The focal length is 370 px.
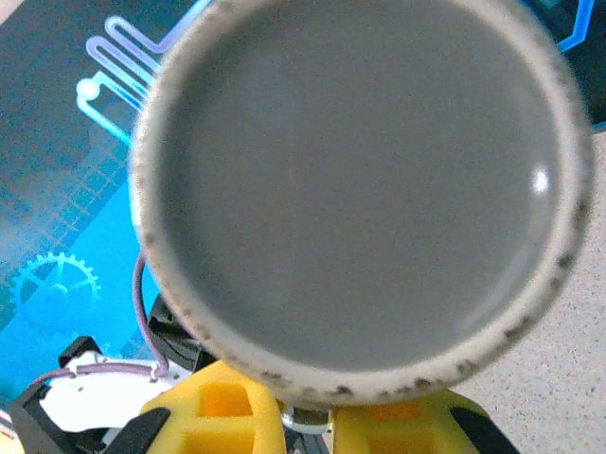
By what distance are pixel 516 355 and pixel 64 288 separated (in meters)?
0.749

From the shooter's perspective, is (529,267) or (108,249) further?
(108,249)

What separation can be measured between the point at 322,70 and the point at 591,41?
2.287ft

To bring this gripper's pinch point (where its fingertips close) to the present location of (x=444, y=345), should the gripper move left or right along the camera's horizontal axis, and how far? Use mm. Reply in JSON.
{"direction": "right", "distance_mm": 18}

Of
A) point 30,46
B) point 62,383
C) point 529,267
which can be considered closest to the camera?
point 529,267

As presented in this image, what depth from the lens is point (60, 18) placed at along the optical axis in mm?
682

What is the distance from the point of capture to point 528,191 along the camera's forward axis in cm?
5.0

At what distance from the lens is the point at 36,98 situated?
67.3 cm

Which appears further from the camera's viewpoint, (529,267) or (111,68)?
(111,68)

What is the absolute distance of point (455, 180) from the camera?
0.051 metres

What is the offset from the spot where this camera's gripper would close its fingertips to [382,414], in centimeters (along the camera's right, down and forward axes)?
(1.2, -0.3, -3.0)

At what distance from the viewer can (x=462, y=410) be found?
0.203ft

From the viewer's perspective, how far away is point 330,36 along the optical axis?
5.1cm

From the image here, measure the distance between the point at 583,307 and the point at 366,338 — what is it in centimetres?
49.4

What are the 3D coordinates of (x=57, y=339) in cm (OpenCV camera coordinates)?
(-46.1, 20.2, 68.5)

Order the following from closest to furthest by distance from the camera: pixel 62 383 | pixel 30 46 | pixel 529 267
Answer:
pixel 529 267
pixel 62 383
pixel 30 46

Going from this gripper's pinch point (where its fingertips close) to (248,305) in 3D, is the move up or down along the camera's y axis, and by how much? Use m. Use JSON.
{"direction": "up", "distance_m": 0.024}

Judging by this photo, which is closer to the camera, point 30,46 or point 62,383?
point 62,383

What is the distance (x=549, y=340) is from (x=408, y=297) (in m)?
0.488

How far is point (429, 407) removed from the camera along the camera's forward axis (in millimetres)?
63

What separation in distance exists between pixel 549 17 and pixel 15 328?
3.399 feet

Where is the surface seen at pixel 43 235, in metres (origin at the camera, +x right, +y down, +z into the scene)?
(-0.482, 0.010, 0.677)

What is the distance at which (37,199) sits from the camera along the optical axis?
67.4 cm

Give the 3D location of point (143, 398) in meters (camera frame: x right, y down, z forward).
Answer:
(-0.139, 0.145, 0.316)

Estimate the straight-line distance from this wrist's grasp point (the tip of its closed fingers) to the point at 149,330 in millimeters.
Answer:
203

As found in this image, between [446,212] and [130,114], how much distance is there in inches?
30.40

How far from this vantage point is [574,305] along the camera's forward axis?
1.434 feet
